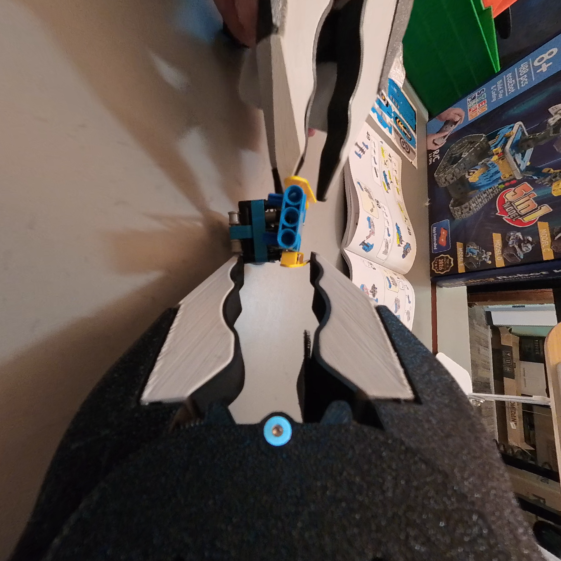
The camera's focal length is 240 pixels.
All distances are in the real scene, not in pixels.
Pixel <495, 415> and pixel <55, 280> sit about 403.5 cm from each other.
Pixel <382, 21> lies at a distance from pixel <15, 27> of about 17.6 cm.
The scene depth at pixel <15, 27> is 11.0 cm.
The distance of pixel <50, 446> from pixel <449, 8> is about 59.4 cm.
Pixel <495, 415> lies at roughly 274.8 cm from the camera.
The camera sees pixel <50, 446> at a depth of 10.1 cm.
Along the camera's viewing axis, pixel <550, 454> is 285.0 cm out.
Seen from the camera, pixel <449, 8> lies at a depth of 32.2 cm.
